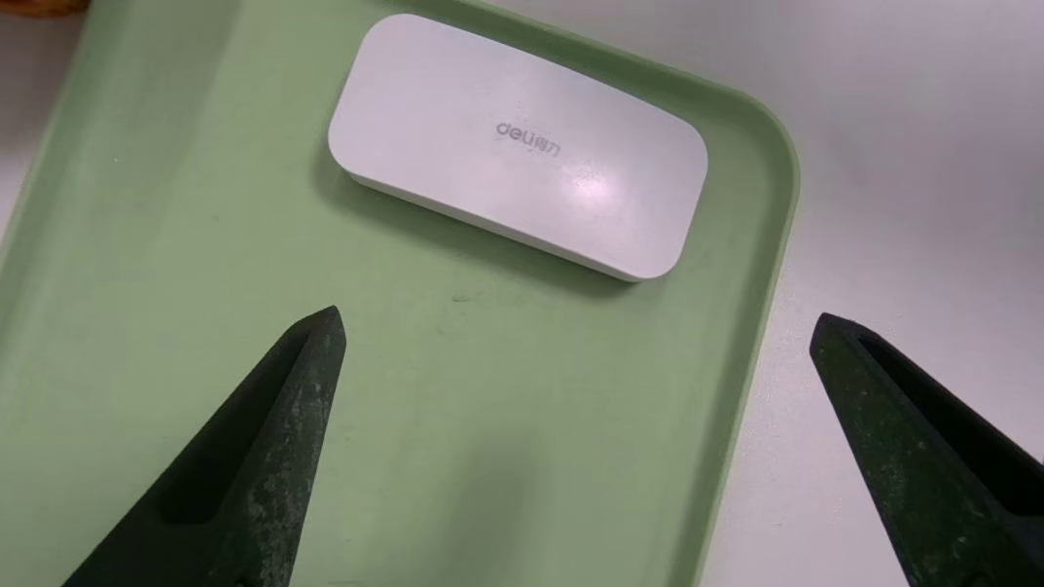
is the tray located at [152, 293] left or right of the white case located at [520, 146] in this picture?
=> left
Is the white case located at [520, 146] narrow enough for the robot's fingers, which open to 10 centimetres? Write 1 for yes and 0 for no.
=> 1
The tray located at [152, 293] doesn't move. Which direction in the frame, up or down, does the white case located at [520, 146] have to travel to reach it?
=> down
